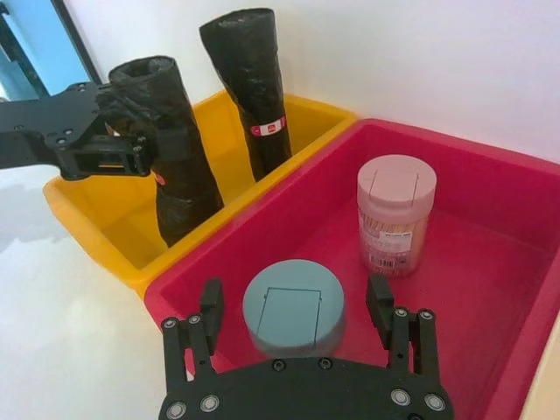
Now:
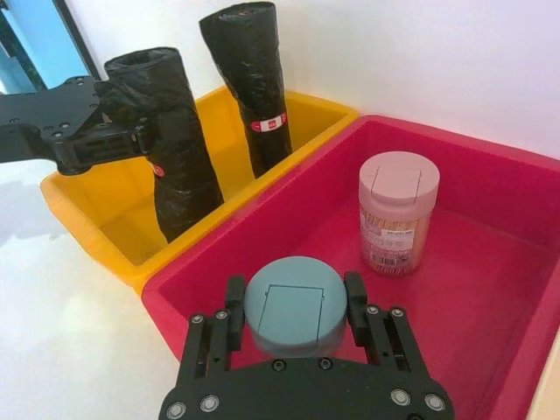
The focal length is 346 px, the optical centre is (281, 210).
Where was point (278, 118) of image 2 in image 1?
[278, 122]
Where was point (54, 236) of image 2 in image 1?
[57, 240]
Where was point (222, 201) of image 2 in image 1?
[222, 205]
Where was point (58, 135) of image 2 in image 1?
[61, 141]
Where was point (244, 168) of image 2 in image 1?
[244, 171]
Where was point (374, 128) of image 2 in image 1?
[371, 131]
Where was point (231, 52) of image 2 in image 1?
[230, 58]
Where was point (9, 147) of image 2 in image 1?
[13, 154]
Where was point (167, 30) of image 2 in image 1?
[167, 34]
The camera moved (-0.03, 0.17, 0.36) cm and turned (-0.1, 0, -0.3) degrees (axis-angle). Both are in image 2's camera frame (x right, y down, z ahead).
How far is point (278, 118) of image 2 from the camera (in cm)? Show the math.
Match in image 1: (278, 122)
Lens distortion: small
Corrected for the turn = (278, 122) rotated by (0.1, 0, 0.3) degrees = (278, 121)
Disparity in y = 121 - 118 = 3 px, too small to triangulate
Depth ~ 30.3 cm
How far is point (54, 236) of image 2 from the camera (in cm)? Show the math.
Match in image 1: (57, 240)
Lens distortion: small
Corrected for the turn = (57, 240) rotated by (0.1, 0, 0.3) degrees = (57, 238)
Disparity in x = 57 - 54 = 3 px, too small to triangulate
Depth ~ 34.6 cm
